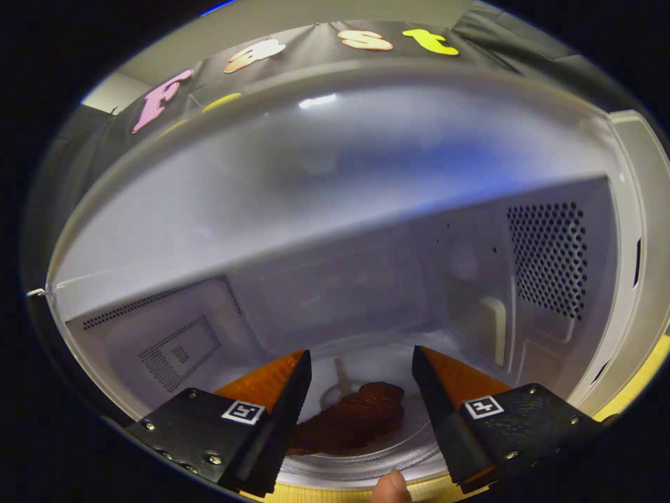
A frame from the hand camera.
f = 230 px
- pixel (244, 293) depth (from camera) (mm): 296
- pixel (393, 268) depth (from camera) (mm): 287
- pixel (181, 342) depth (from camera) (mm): 184
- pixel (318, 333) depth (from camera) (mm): 302
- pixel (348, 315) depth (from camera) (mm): 298
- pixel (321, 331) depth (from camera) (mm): 301
